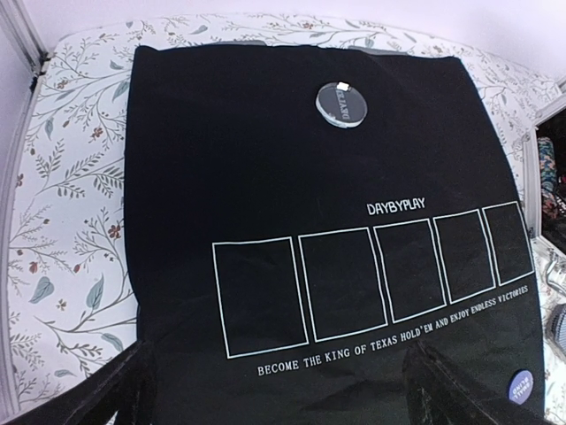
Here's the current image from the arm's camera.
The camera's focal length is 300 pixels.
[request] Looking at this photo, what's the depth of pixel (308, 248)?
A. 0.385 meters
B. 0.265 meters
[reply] B
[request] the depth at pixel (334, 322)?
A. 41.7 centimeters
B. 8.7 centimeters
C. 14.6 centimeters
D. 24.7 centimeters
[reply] D
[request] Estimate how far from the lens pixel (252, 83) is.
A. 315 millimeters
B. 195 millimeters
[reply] A
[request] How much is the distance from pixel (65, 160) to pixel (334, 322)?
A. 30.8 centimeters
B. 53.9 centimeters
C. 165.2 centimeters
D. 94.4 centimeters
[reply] A
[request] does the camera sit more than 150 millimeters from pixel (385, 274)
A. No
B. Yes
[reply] B
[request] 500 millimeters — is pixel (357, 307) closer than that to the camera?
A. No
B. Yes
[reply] B
